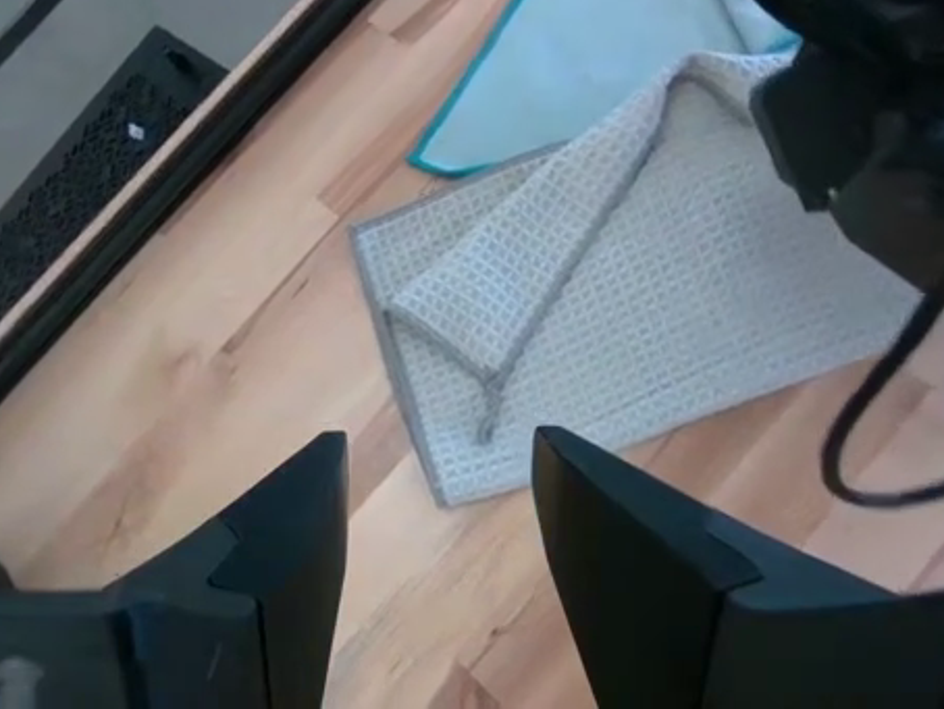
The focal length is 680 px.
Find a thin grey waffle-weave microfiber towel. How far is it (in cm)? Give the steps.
Location: (614, 290)
Endpoints: (578, 137), (685, 423)
Apparent size = sqrt((685 - 578)**2 + (423 - 137)**2) = 305 px
True size ~ 17.2 cm
Depth = focal length * true size / apparent size = 680 * 17.2 / 305 = 38.3 cm
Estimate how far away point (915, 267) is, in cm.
20.0
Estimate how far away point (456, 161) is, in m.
0.42
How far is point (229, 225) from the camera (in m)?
0.44
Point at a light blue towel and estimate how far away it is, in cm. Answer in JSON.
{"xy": [606, 19], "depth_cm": 41.8}
